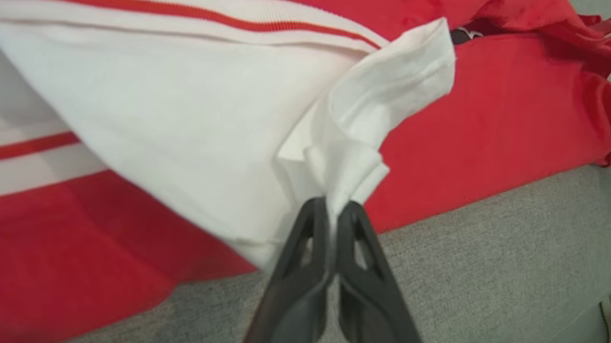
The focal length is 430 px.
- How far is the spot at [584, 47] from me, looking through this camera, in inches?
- The camera is 10.6 inches from the spot at [584, 47].
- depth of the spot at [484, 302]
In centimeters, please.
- It's 20.9 centimeters away.
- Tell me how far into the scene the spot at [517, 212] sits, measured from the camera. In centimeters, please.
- 23.6 centimeters or so.
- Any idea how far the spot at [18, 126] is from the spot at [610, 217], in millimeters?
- I get 358 millimeters.
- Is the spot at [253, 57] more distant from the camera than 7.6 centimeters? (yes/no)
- Yes.
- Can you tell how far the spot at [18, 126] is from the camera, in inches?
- Depth: 4.7 inches.
